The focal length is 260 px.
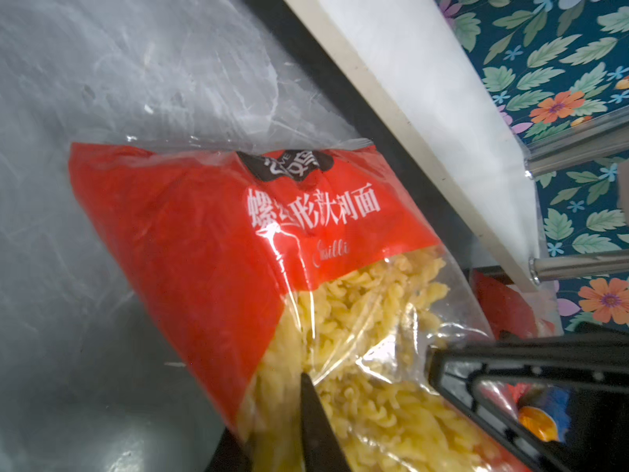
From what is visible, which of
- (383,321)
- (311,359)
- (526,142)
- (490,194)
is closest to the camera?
(311,359)

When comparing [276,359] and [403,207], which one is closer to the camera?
[276,359]

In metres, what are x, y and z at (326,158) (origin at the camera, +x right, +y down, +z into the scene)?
(0.004, -0.034, 0.127)

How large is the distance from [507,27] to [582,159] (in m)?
0.303

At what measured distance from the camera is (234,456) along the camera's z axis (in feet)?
0.192

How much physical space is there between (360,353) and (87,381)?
0.126 meters

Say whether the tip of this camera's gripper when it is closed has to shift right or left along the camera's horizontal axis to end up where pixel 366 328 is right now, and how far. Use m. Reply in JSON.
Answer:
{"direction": "right", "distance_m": 0.034}

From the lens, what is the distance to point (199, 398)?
0.457 ft

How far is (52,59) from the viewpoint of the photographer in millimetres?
123

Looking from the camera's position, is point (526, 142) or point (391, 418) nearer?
point (391, 418)

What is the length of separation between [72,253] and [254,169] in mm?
101

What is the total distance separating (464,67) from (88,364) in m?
0.437

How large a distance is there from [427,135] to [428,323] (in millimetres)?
167

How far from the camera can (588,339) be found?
4.32 inches

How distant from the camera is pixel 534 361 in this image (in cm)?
10.9

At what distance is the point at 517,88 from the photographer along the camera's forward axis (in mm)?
645

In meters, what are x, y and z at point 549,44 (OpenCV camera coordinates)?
(0.434, -0.336, 0.564)

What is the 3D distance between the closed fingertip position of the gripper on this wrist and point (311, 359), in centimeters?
1.6

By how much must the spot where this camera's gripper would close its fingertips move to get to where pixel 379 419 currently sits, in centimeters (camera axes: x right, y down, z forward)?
(3.9, 1.6, 1.5)

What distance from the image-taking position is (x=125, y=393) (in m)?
0.118

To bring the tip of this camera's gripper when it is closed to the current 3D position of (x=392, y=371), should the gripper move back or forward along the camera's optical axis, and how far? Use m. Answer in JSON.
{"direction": "forward", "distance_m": 0.022}

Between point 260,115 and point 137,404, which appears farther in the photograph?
point 260,115

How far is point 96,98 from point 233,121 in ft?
0.276

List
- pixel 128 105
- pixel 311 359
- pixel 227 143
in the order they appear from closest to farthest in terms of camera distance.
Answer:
1. pixel 311 359
2. pixel 128 105
3. pixel 227 143

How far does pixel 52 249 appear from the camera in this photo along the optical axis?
0.358ft

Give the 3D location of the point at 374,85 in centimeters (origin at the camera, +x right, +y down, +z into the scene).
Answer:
(4.3, -10.5, 20.5)

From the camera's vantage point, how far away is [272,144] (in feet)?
0.689
